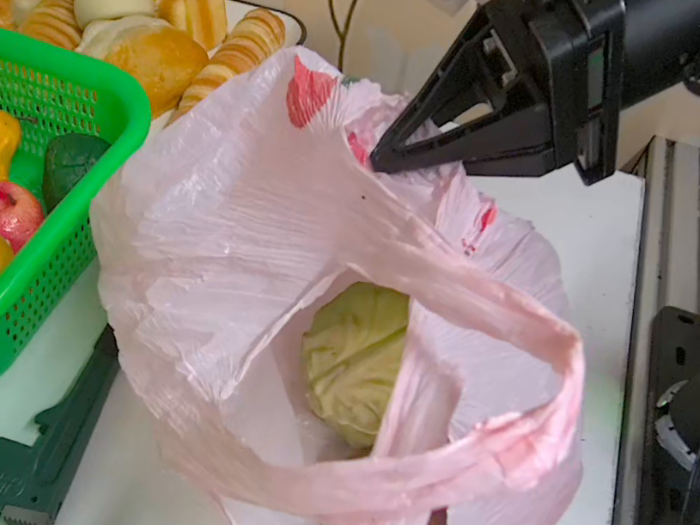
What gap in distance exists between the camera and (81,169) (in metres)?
0.408

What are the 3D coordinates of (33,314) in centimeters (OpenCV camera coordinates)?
(-21.4, 3.2, 35.9)

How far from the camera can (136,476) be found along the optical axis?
13.05 inches

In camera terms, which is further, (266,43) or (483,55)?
(266,43)

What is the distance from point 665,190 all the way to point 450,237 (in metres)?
0.395

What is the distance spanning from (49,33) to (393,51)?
0.352 meters

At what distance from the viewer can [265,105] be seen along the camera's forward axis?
0.945 ft

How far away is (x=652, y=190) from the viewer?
57.9cm

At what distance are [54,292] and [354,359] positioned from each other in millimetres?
220

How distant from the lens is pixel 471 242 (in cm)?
28.4

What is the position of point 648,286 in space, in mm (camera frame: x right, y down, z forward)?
(231, 23, 500)

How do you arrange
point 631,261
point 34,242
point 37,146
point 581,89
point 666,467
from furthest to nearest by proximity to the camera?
point 631,261, point 37,146, point 666,467, point 34,242, point 581,89

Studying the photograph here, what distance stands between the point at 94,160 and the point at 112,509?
0.236 meters

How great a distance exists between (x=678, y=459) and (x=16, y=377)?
0.433m

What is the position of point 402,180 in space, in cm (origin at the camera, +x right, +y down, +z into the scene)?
(2.2, -3.4, 29.1)

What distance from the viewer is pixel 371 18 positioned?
654mm

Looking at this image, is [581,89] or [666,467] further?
[666,467]

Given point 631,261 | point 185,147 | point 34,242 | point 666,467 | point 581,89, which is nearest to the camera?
point 581,89

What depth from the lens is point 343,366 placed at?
0.323 meters

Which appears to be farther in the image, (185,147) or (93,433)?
(93,433)

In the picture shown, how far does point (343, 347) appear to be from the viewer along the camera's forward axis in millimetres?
323

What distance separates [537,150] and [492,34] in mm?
54

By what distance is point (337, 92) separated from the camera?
0.278 m
